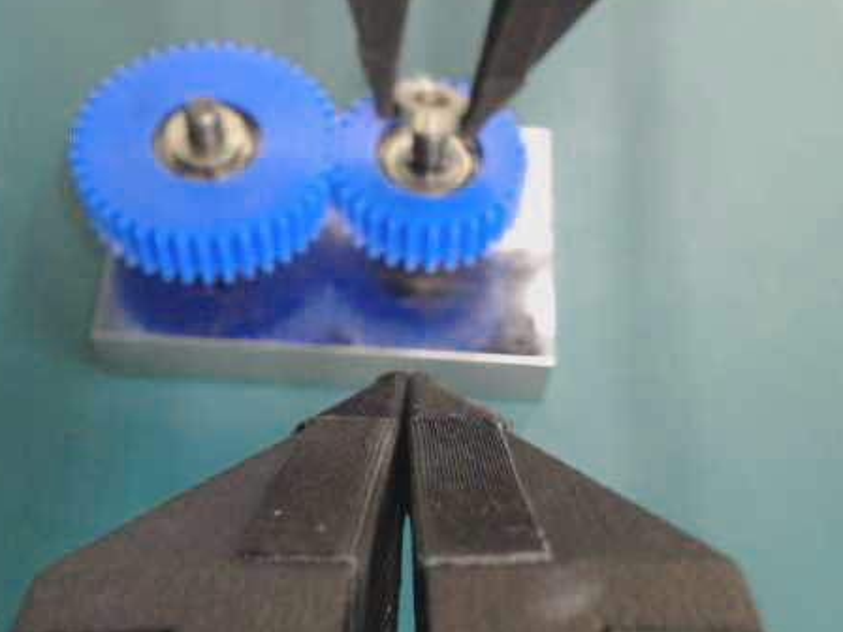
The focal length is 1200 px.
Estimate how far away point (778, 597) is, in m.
0.367
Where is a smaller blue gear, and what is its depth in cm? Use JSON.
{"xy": [428, 232], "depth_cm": 35.8}
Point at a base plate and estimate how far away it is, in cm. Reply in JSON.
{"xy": [335, 320], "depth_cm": 39.0}
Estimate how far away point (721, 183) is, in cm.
45.1
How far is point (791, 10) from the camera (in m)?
0.502
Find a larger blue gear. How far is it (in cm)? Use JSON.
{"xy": [185, 228], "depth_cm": 34.9}
